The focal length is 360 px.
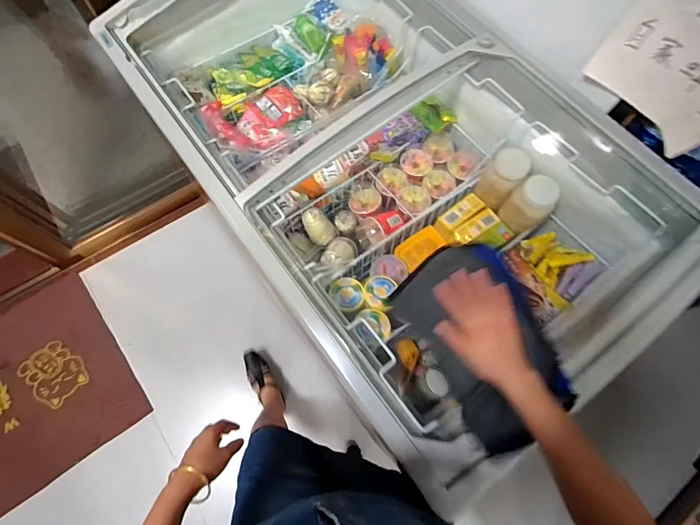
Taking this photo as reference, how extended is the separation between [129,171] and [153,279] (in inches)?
27.75

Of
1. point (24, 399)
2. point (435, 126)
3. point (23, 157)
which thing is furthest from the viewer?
point (23, 157)

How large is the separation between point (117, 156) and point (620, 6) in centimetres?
202.6

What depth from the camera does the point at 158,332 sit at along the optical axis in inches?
54.42

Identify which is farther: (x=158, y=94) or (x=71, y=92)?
(x=71, y=92)

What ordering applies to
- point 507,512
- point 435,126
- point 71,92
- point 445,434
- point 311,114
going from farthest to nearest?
1. point 71,92
2. point 311,114
3. point 435,126
4. point 445,434
5. point 507,512

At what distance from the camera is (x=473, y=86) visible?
0.805 metres

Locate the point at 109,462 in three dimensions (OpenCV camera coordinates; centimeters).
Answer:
(-84.7, 70.6, 125.9)

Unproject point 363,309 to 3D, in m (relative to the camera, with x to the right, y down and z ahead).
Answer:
(0.029, 0.096, 0.737)

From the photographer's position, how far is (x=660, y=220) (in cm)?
66.1

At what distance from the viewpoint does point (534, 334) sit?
1.686 feet

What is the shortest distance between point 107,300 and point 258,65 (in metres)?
1.070

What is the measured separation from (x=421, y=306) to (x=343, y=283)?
0.851ft

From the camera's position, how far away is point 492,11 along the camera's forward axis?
791 millimetres

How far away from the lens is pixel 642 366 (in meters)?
1.465

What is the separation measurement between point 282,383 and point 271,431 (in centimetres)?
58.5

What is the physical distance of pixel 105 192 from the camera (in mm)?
1708

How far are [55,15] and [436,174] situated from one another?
225.4cm

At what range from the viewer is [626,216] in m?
0.695

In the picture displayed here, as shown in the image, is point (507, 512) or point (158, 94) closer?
point (507, 512)

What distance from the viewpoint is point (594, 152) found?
716 mm

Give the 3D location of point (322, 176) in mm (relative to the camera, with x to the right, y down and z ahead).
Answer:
(-64, -206, 856)

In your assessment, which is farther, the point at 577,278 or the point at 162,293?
the point at 162,293
